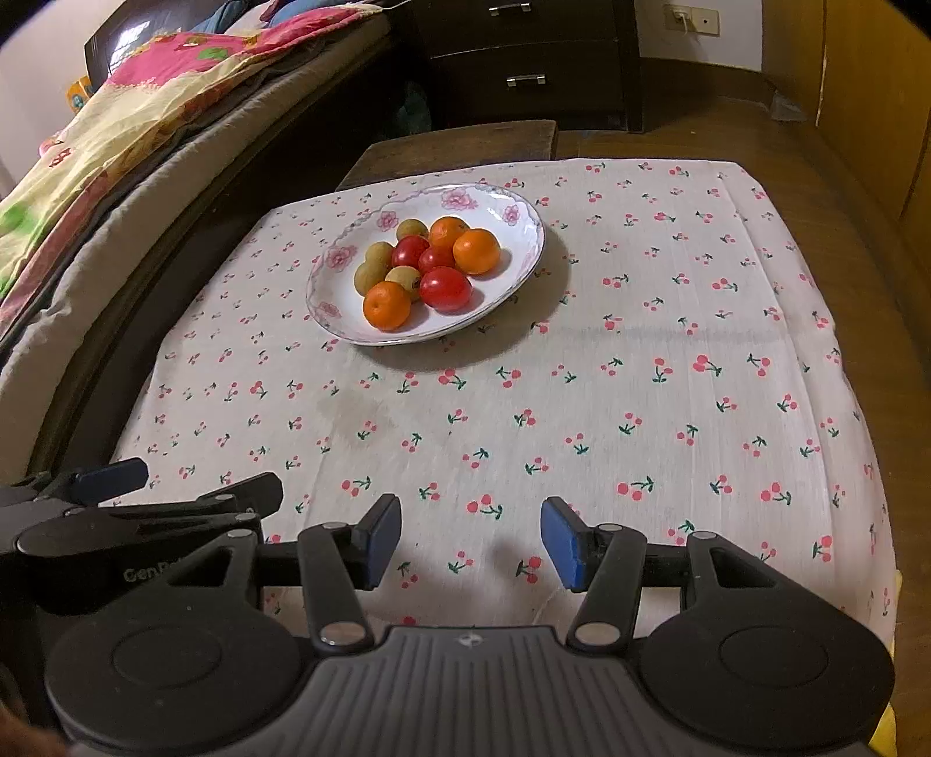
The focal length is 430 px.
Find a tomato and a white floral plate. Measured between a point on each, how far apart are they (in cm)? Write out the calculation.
Tomato: pixel (444, 287), depth ~ 28.7 cm
White floral plate: pixel (486, 206), depth ~ 34.7 cm
Gap across the image ~ 9.7 cm
Depth gap = 34.7 - 28.7 = 6.0 cm
Straight-line distance = sqrt(gap across the image**2 + depth gap**2) = sqrt(9.7**2 + 6.0**2) = 11.4 cm
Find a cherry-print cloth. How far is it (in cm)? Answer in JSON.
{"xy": [661, 379], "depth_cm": 24.6}
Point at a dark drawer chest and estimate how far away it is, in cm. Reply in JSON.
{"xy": [564, 62], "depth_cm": 77.9}
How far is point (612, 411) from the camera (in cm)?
24.5
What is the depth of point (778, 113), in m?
0.828
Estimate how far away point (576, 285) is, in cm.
30.2
